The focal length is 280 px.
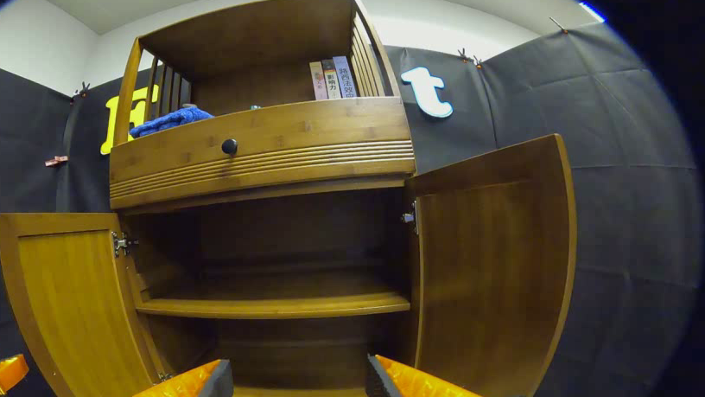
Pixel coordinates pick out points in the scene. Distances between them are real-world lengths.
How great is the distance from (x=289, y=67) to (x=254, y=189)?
0.626m

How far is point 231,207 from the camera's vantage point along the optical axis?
2.509ft

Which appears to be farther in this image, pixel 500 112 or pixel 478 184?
pixel 500 112

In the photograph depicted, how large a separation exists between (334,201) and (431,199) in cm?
48.1

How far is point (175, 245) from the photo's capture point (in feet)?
1.955

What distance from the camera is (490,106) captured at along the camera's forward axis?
110.3cm

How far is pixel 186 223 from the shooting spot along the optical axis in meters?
0.671

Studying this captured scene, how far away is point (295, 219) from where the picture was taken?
0.792 meters

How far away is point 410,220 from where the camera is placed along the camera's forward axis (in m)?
0.416

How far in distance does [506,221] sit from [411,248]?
8.73 inches

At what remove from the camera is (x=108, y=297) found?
30.4cm

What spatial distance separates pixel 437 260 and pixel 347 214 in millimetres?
483

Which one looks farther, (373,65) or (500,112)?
(500,112)

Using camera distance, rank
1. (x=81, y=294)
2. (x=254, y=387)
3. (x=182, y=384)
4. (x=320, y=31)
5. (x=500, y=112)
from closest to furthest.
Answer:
(x=182, y=384) < (x=81, y=294) < (x=254, y=387) < (x=320, y=31) < (x=500, y=112)

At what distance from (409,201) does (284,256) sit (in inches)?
19.14

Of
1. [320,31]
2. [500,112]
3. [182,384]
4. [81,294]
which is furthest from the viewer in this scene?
[500,112]

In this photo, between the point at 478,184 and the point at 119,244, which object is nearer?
the point at 478,184

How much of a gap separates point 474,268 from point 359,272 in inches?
18.09

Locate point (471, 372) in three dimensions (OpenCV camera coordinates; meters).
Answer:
(0.149, 0.208, 0.234)

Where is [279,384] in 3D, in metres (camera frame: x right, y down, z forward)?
(-0.165, 0.541, 0.543)

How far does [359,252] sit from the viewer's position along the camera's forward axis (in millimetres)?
804

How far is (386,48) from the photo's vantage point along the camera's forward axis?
1.064 meters

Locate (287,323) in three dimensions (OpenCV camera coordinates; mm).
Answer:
(-193, 445, 764)
